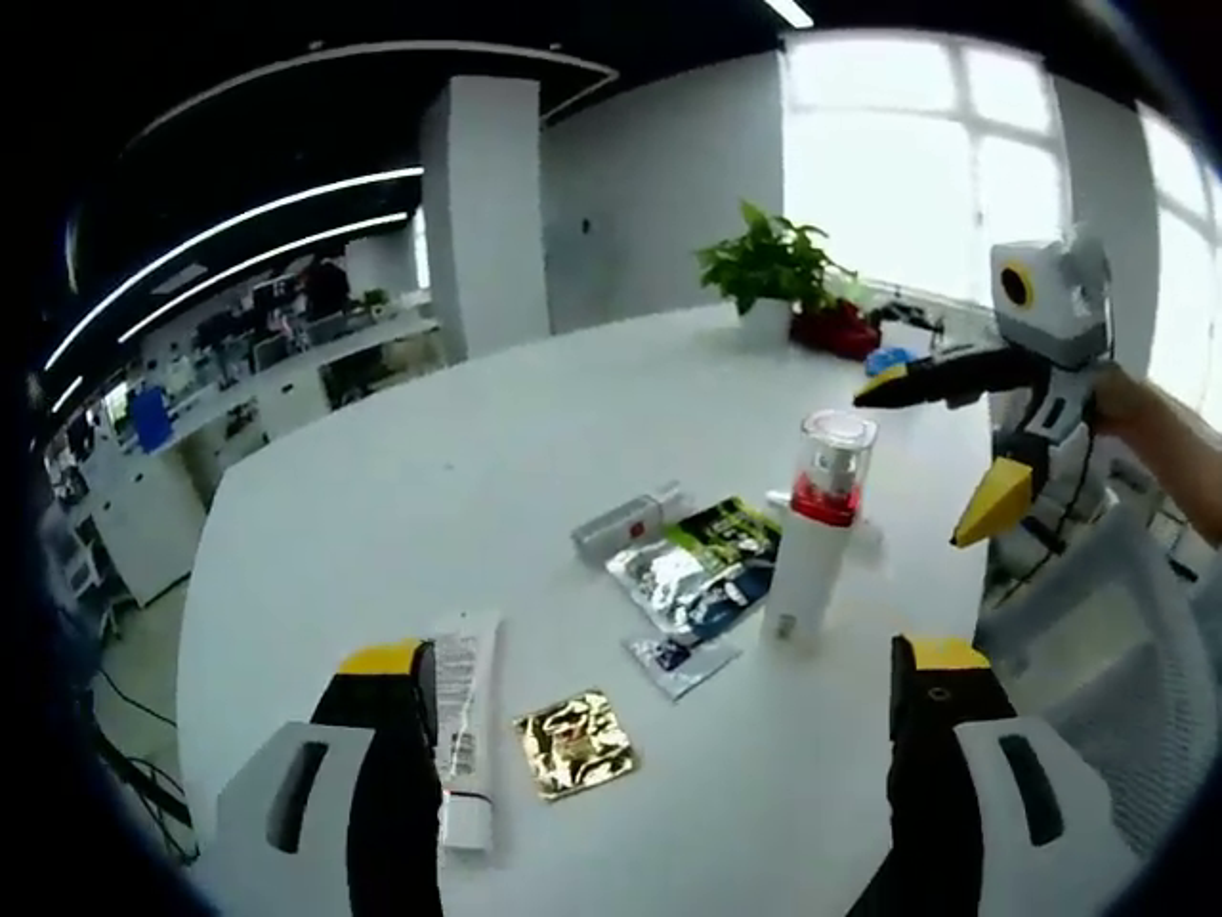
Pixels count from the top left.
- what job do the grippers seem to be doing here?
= they seem to be picking up or sorting small packets and tubes on a table.
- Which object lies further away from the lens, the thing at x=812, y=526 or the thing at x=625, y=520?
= thing at x=625, y=520
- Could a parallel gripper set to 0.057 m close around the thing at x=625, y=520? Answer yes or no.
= yes
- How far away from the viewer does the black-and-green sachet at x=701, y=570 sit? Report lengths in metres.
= 0.322
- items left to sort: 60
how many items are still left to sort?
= 60 items
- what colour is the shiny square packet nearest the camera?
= the shiny square packet is gold.
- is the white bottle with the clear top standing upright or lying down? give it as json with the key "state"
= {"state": "upright"}
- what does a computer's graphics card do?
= it works out the images that get shown on the screen.
